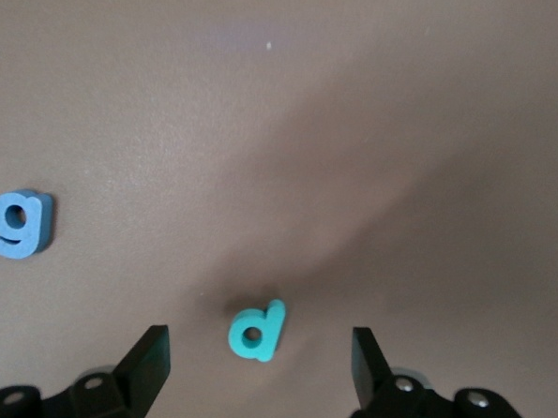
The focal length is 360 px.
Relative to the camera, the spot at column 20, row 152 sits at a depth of 17.9 cm.
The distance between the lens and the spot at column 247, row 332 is 19.1 cm.
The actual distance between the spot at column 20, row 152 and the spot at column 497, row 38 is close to 23.4 cm.
